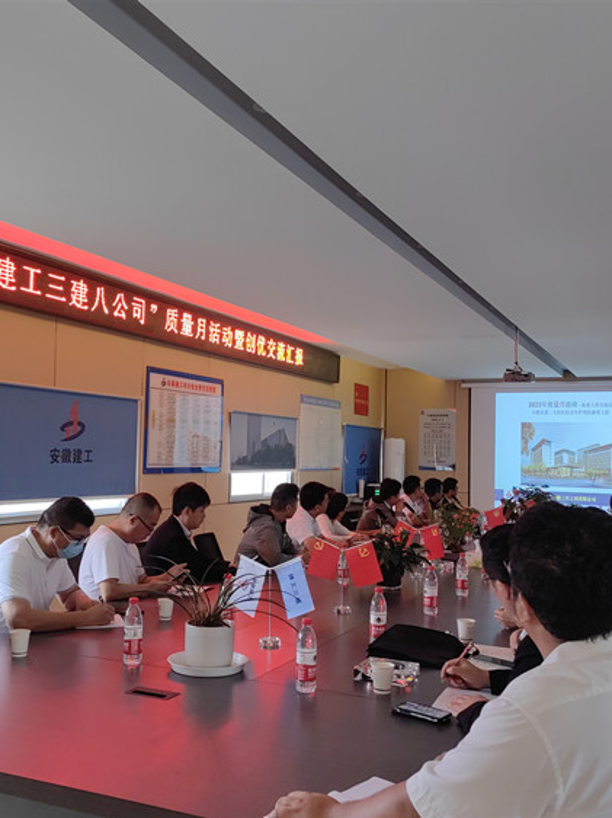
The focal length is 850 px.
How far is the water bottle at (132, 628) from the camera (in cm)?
311.7
